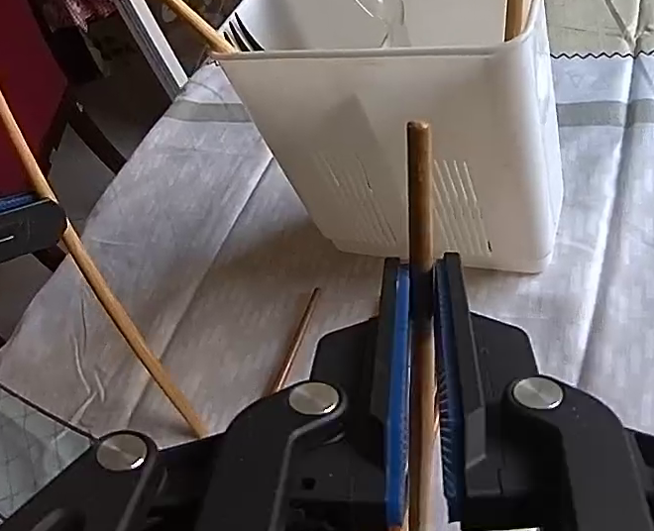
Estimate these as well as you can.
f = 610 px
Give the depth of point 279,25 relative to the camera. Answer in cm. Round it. It's about 29 centimetres away.
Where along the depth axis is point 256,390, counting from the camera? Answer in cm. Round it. It's 34 centimetres away.
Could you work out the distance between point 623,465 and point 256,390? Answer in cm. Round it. Approximately 29 centimetres.
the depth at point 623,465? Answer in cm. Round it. Depth: 7 centimetres.
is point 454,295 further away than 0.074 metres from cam yes
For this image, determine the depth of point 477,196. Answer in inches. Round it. I'd estimate 11 inches.
